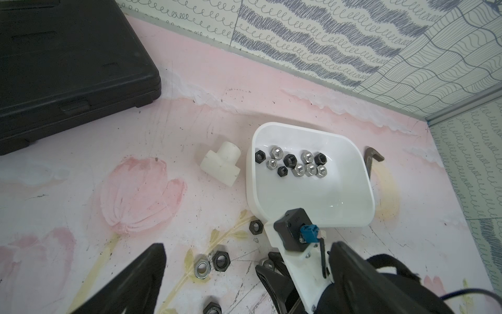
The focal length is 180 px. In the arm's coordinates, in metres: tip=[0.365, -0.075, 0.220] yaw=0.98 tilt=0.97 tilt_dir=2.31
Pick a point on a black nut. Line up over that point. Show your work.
Black nut: pixel (220, 267)
Where the gripper would land: (205, 249)
Gap right in the image ≈ 0.022 m
Gap up in the image ≈ -0.022 m
Image right, in the arm's axes = (cos(yaw), sin(yaw)) = (cos(0.98), sin(0.98)) = (0.557, 0.830)
Image up, in the arm's axes = (-sin(yaw), cos(yaw)) = (-0.830, 0.557)
Move = gap right · image right + gap up · image up = 0.022 · (0.557, 0.830) + (-0.022) · (-0.830, 0.557) = (0.031, 0.006) m
New position = tip + move = (0.365, -0.075) + (0.031, 0.006) = (0.396, -0.069) m
Distance to move = √(0.031² + 0.006²) = 0.032 m
Lined up already (within 0.02 m)? 0.032 ≥ 0.02, so no
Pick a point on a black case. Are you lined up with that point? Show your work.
Black case: pixel (79, 71)
Where the gripper would land: (205, 249)
Gap right in the image ≈ -0.199 m
Gap up in the image ≈ 0.205 m
Image right, in the arm's axes = (cos(yaw), sin(yaw)) = (cos(0.98), sin(0.98)) = (0.557, 0.830)
Image up, in the arm's axes = (-sin(yaw), cos(yaw)) = (-0.830, 0.557)
Move = gap right · image right + gap up · image up = -0.199 · (0.557, 0.830) + 0.205 · (-0.830, 0.557) = (-0.281, -0.051) m
New position = tip + move = (0.365, -0.075) + (-0.281, -0.051) = (0.084, -0.126) m
Distance to move = √((-0.281)² + (-0.051)²) = 0.286 m
Lined up (within 0.02 m)? 0.286 ≥ 0.02, so no
